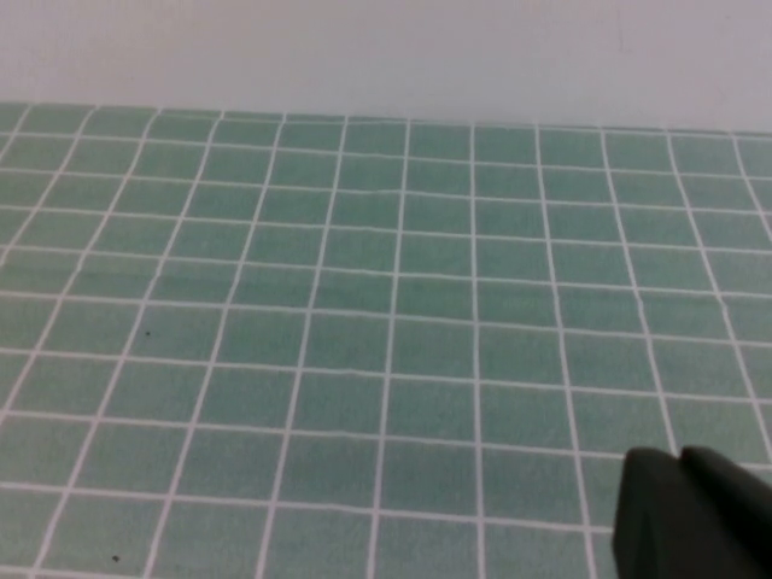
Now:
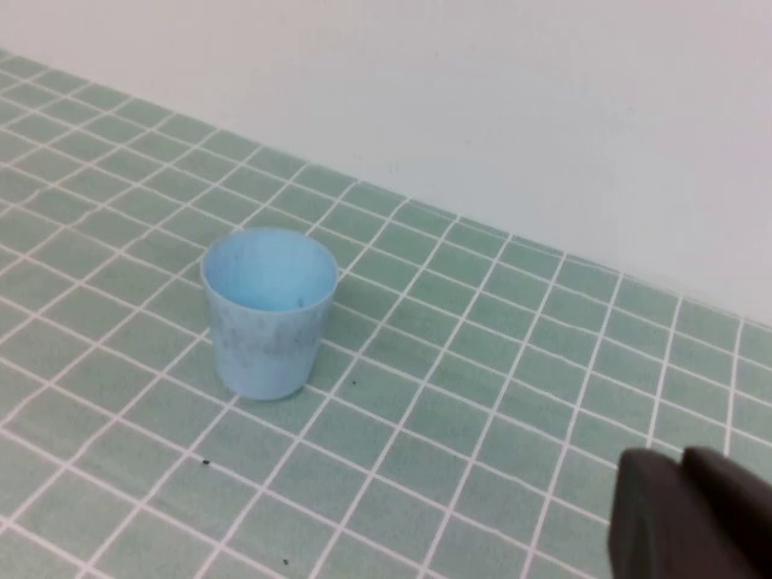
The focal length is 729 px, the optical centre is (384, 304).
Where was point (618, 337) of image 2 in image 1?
[420, 187]
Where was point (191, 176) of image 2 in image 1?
out of view
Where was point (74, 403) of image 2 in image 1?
out of view
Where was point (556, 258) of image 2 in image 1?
[338, 125]
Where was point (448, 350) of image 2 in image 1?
[245, 262]
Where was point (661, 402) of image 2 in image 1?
[477, 238]
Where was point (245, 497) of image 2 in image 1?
[50, 506]
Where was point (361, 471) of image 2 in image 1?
[179, 426]
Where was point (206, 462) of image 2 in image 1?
out of view
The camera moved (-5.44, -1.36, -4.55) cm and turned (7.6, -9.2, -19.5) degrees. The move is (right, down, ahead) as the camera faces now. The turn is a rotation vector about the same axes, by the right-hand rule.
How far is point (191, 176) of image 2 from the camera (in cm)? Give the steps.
Same point in image 1: out of view, so can't triangulate
Estimated depth ≈ 61.8 cm
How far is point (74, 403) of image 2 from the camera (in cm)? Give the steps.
Same point in image 1: out of view, so can't triangulate
Estimated depth ≈ 42.6 cm
